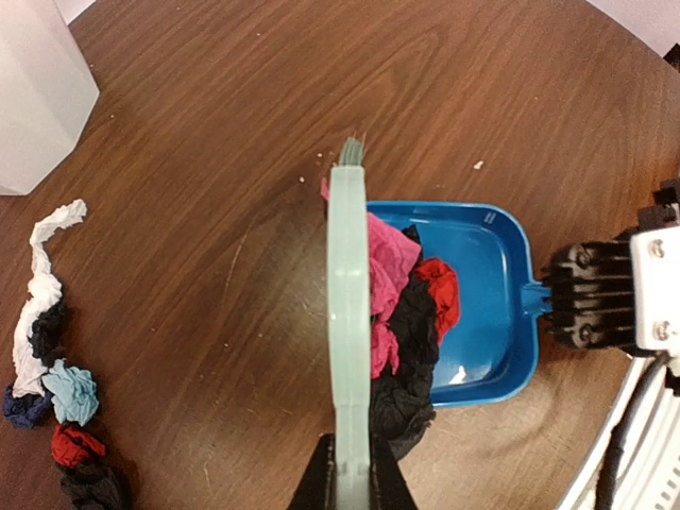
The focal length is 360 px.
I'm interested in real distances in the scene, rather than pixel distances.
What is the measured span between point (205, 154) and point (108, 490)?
24.0cm

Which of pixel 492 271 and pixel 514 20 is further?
pixel 514 20

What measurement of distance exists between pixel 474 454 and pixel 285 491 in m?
0.117

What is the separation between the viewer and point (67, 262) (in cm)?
21.6

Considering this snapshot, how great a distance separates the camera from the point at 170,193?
23.0 centimetres

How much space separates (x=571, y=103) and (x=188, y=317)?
35.3 cm

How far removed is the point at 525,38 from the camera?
27.7 cm

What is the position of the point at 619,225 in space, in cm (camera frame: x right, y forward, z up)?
(21.6, 22.9, 3.2)

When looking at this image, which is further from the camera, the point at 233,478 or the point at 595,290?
the point at 233,478

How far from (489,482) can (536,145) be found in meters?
0.245

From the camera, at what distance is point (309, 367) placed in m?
0.203

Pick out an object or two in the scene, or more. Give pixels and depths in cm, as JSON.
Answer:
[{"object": "brush", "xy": [349, 308], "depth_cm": 8.2}, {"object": "table", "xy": [211, 128], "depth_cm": 24.3}]

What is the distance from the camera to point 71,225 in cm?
22.3

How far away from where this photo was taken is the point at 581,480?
18.3 cm

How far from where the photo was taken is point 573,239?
0.225 metres

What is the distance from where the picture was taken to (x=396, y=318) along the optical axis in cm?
18.5

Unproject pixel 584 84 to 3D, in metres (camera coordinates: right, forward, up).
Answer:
(0.229, 0.265, 0.176)
